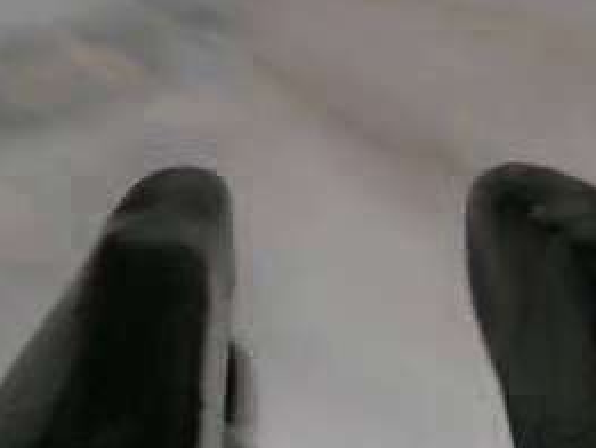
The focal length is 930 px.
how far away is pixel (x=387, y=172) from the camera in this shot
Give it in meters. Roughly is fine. Its depth is about 0.68 m.
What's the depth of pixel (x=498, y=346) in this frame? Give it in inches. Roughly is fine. Its depth is about 4 in.
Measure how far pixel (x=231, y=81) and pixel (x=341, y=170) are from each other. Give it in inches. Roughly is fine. The distance is about 4 in.
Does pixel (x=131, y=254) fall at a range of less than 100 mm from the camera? yes
